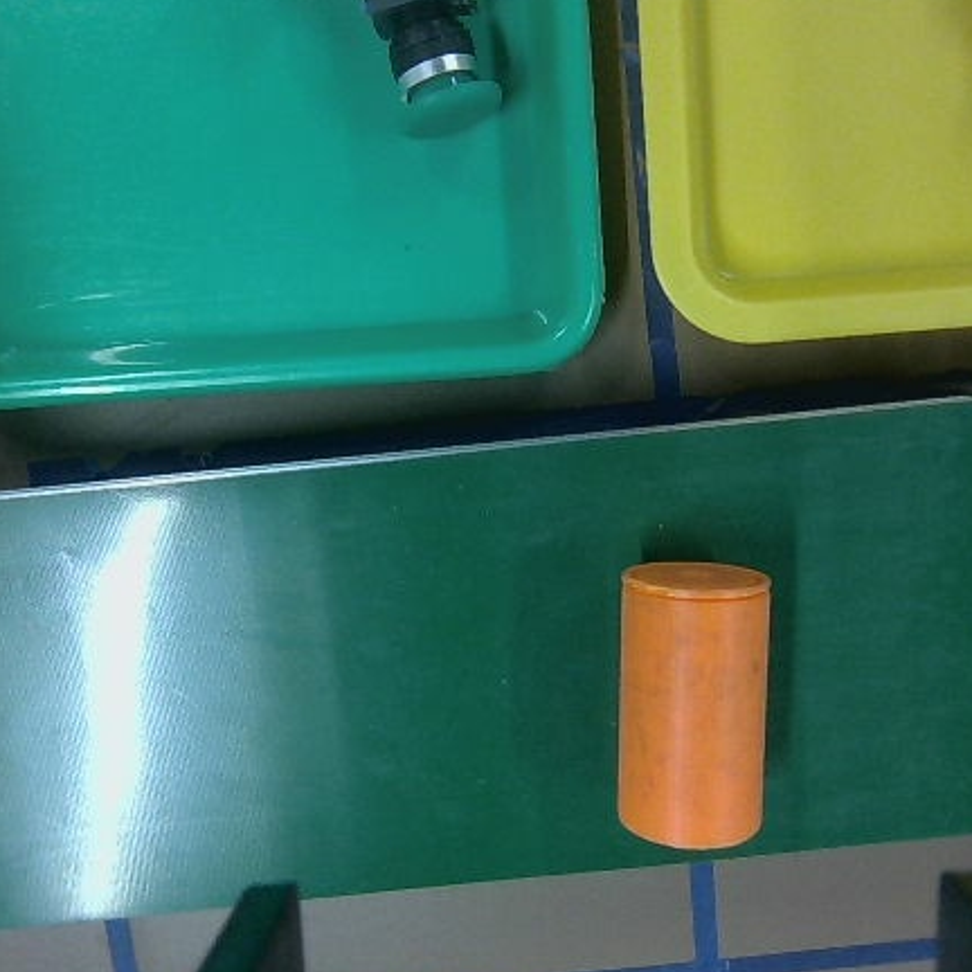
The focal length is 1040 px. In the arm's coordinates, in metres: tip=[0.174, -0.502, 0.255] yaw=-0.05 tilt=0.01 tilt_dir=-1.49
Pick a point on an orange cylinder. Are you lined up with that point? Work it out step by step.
Orange cylinder: pixel (694, 615)
Going straight down, the gripper lands at: (573, 639)
Offset right in the picture ≈ 0.035 m
Offset up in the picture ≈ 0.015 m
Picture right, in the arm's axes = (cos(yaw), sin(yaw)) = (cos(-0.05), sin(-0.05)) = (0.999, -0.050)
Picture up, in the arm's axes = (-sin(yaw), cos(yaw)) = (0.050, 0.999)
Move = offset right · picture right + offset up · picture up = 0.035 · (0.999, -0.050) + 0.015 · (0.050, 0.999) = (0.036, 0.013) m
Target = tip + move = (0.174, -0.502) + (0.036, 0.013) = (0.210, -0.489) m
Distance to move = √(0.036² + 0.013²) = 0.038 m
Lined up (within 0.02 m)? 0.038 ≥ 0.02, so no
